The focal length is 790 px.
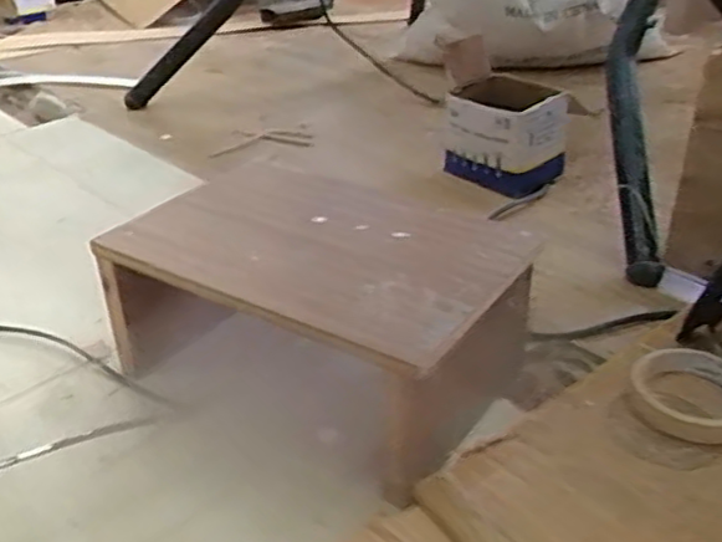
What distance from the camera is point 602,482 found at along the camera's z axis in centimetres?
52.2

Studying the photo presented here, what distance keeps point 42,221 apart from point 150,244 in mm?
365

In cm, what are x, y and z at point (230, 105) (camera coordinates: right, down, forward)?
(-20.1, -25.5, 121.9)

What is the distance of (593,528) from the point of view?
0.483 m

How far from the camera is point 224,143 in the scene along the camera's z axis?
1.112 m

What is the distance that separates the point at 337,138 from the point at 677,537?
786 mm

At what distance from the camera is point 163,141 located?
1.076 m

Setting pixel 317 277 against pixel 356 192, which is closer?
pixel 317 277

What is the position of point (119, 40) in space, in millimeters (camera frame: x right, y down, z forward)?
(-469, -449, 1543)

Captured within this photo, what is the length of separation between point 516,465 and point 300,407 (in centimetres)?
18.1

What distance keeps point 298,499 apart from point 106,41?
49.56 inches

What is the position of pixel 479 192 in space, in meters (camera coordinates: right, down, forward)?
(0.139, -0.093, 0.927)

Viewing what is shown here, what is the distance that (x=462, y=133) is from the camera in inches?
35.89

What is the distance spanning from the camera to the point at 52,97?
1272mm

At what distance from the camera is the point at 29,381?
0.658 meters

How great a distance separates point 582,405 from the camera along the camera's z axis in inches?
23.48

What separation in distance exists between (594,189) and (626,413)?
0.382 meters

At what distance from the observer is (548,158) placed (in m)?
0.900

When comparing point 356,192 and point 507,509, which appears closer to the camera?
point 507,509

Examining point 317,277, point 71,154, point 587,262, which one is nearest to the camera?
point 317,277

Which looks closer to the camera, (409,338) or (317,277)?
(409,338)

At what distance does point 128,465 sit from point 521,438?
0.282m

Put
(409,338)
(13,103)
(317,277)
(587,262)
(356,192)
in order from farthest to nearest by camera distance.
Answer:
(13,103) → (587,262) → (356,192) → (317,277) → (409,338)
